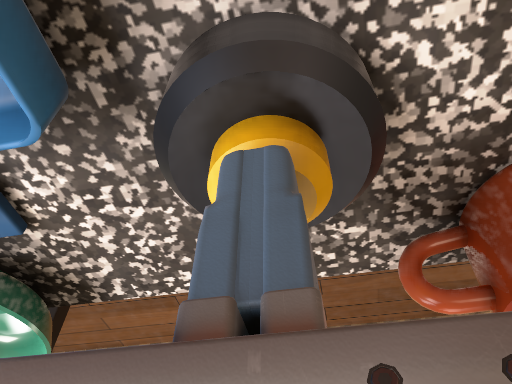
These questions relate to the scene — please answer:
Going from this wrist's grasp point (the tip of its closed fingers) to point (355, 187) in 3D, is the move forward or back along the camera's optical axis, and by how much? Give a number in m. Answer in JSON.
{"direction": "forward", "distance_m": 0.032}

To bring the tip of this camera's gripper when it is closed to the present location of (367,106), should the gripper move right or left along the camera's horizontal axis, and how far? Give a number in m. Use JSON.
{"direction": "right", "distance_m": 0.035}

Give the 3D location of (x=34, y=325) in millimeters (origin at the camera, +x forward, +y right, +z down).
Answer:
(233, -125, 75)

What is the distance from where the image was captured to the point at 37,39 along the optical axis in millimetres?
142

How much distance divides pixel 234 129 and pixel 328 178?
0.036 metres

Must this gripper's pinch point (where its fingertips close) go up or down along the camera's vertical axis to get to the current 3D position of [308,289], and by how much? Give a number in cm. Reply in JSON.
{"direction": "down", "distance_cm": 1.7}

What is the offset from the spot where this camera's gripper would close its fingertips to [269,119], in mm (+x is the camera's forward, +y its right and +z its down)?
(9, 1, -26)

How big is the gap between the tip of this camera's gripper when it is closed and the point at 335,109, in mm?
38

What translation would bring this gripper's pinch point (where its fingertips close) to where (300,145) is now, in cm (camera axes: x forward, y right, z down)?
(0.2, 1.1, -1.6)

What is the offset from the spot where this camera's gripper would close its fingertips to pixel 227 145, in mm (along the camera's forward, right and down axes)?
(7, -13, -16)

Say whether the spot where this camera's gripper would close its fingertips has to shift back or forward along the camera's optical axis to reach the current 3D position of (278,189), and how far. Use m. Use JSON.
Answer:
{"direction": "back", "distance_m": 0.029}

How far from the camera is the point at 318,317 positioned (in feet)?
0.240

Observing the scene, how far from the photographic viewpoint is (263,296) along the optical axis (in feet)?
0.258

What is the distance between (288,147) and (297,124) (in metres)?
0.013

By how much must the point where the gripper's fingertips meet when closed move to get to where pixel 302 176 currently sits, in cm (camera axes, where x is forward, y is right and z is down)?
(0.3, 1.2, -0.6)

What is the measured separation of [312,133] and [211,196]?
1.64 inches

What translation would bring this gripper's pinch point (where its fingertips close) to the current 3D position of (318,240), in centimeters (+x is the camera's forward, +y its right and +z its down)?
(10.4, 3.2, 2.6)

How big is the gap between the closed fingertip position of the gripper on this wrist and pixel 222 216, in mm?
35

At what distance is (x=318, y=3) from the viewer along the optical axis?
15.0cm

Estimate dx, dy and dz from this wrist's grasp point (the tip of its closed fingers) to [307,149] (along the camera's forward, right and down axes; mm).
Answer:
(3, 13, -15)
